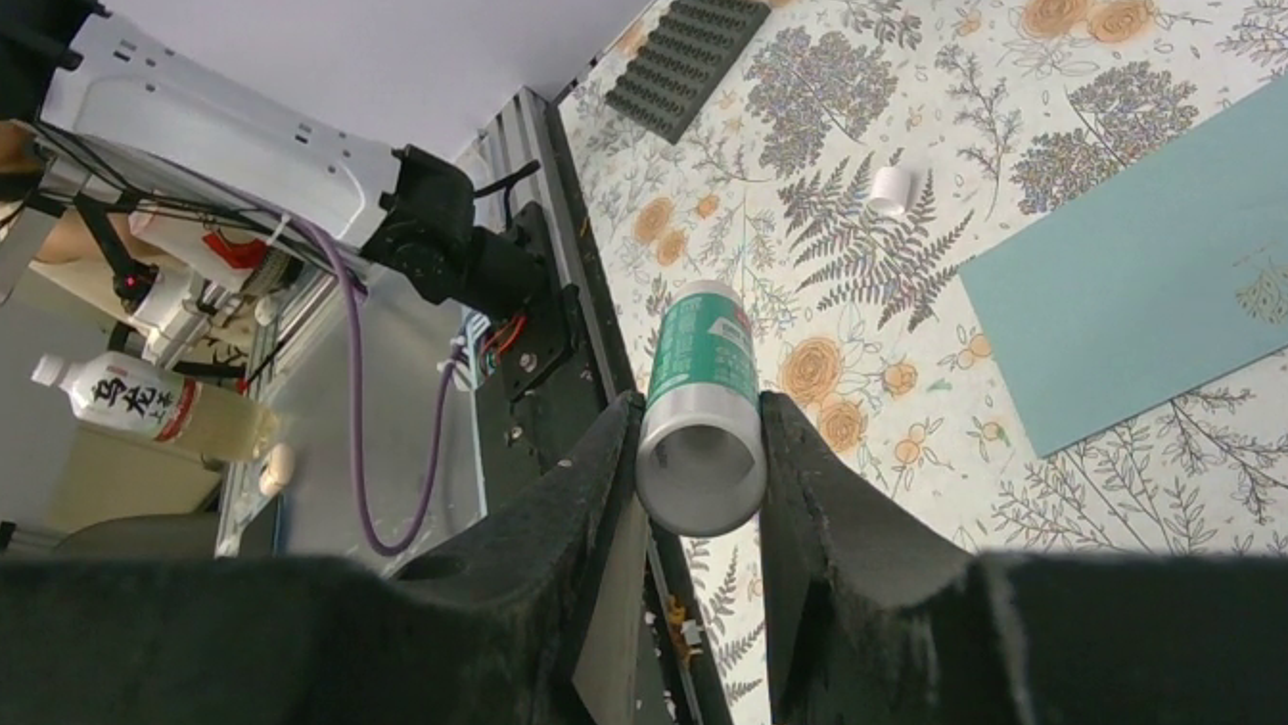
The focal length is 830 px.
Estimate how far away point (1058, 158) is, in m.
0.41
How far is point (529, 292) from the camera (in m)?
0.66
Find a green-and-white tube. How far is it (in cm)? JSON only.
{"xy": [702, 394], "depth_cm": 12.2}
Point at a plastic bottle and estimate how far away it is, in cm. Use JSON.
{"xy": [138, 405], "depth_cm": 85.9}
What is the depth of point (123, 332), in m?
1.59
